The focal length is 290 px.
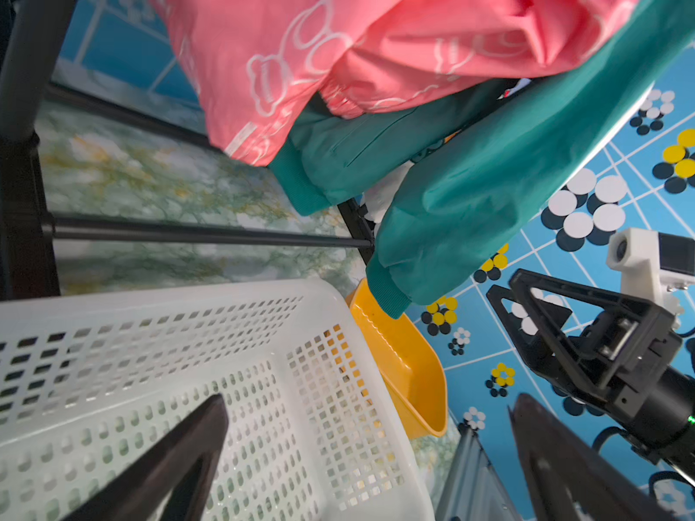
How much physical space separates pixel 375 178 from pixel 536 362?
22.3 cm

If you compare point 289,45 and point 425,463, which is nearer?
point 289,45

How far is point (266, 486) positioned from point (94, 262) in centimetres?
25.7

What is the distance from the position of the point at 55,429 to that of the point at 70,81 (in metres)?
0.36

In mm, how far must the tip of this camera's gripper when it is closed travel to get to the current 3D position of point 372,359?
252

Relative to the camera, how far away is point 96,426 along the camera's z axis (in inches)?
9.26

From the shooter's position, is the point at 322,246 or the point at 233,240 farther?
the point at 322,246

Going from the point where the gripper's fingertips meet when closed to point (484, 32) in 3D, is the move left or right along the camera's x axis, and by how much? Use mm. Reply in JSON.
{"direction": "right", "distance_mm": 71}

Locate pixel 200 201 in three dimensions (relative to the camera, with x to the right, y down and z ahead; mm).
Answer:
(-204, -79, 417)

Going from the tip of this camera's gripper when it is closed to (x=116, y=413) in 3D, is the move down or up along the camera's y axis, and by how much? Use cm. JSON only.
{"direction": "down", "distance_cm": 6.7}

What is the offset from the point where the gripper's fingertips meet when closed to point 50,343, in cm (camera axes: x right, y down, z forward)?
(-16.9, -0.3, 7.5)

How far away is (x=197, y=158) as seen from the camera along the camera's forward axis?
45.4 cm

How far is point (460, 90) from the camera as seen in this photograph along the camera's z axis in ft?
0.72

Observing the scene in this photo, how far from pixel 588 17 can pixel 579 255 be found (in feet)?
1.72

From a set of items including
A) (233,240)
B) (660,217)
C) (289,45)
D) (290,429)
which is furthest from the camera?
(660,217)

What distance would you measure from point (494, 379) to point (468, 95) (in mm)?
586

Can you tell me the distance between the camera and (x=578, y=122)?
0.20 meters

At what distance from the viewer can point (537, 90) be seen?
0.19 m

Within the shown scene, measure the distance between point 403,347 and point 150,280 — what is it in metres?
0.43

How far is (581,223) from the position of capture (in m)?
0.53

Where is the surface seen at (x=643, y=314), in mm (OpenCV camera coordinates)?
(182, 31, 170)

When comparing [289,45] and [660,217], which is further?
[660,217]

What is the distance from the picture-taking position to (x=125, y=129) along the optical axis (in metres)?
0.38

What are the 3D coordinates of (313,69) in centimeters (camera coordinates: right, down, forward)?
(-1.8, -9.7, 15.4)

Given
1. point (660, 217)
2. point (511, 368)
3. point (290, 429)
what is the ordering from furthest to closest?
1. point (511, 368)
2. point (660, 217)
3. point (290, 429)

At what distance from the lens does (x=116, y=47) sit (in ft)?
1.28

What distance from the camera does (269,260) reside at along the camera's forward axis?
1.524ft
